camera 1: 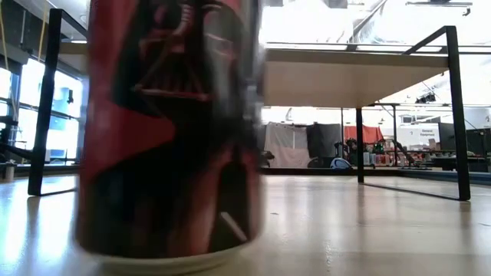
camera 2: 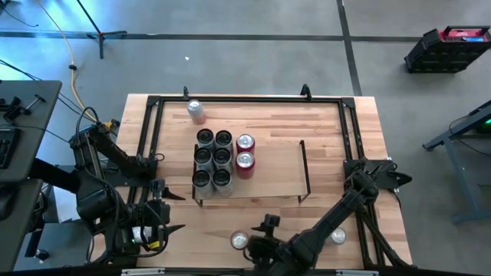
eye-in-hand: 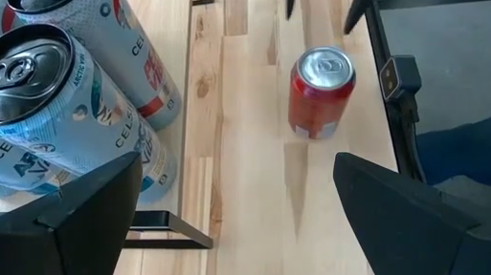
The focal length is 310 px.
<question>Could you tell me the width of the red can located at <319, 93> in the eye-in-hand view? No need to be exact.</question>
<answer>About 6 cm</answer>
